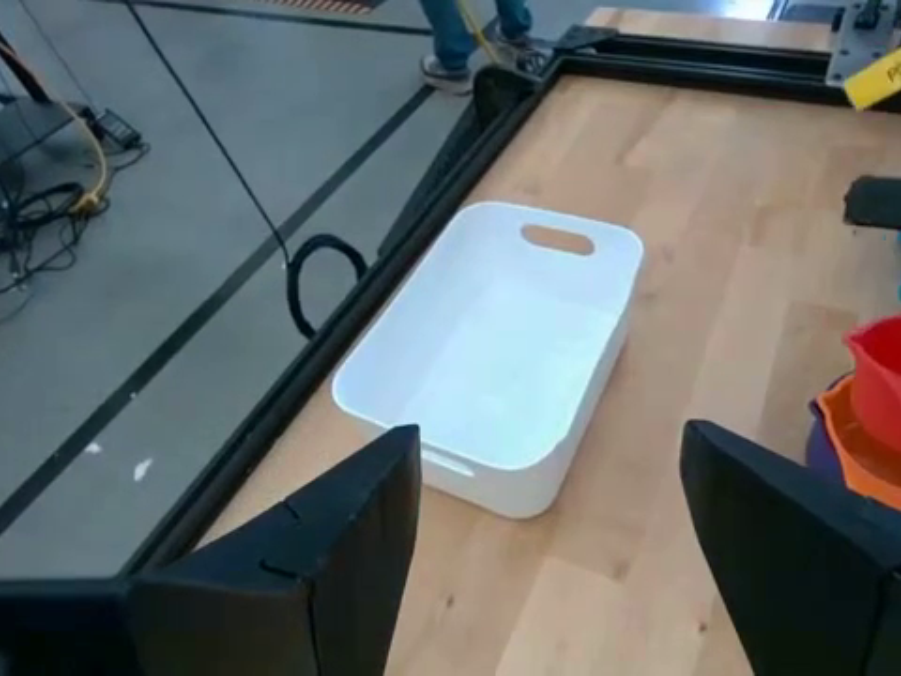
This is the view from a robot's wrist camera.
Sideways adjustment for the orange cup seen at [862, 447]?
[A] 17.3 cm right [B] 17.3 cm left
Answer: [A]
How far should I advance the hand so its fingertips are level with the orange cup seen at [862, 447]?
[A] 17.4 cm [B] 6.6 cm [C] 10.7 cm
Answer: [A]
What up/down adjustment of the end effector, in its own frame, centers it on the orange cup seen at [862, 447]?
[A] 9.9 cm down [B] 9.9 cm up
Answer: [A]
